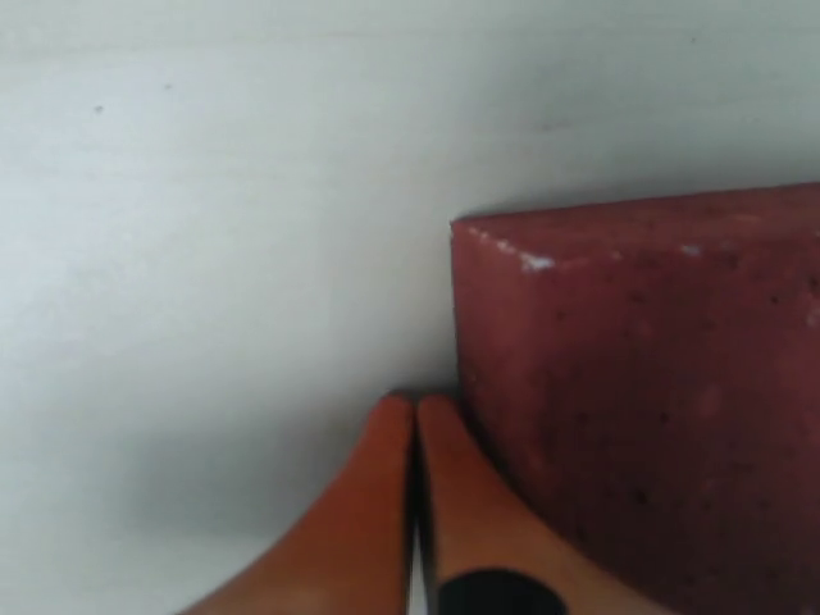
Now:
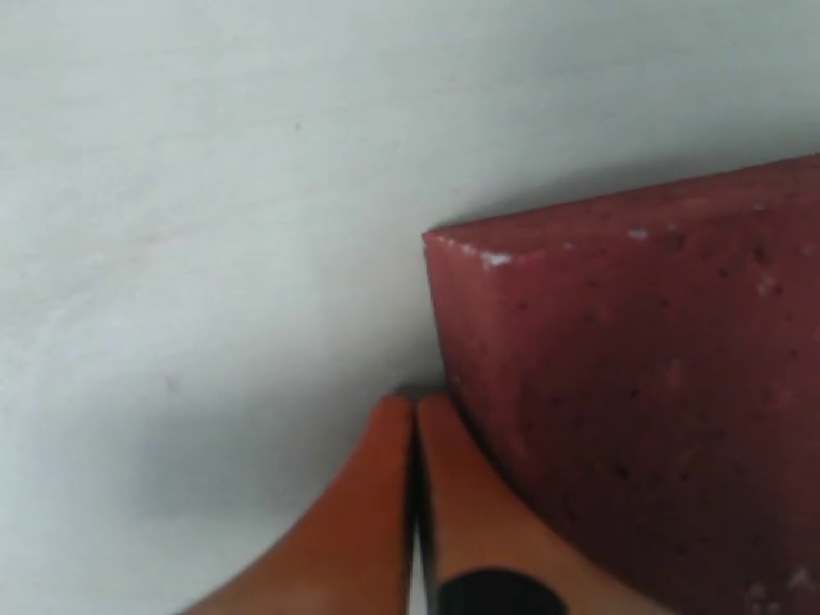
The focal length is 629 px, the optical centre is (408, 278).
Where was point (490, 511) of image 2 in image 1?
on the gripper
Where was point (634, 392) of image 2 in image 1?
moved
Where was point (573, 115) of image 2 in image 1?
out of view
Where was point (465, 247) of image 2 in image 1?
moved
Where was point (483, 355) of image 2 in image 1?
moved
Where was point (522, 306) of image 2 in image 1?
moved
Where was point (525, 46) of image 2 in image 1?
out of view
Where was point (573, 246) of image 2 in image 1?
moved
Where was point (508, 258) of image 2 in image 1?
moved
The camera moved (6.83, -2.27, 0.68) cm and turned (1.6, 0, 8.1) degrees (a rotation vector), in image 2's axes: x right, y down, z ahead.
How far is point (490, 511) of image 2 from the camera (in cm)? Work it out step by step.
In image 1: it moves with the camera, so can't triangulate
Estimated depth ≈ 7.8 cm
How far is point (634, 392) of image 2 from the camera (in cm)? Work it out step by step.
In image 1: it moved, so can't triangulate
Estimated depth ≈ 8.6 cm
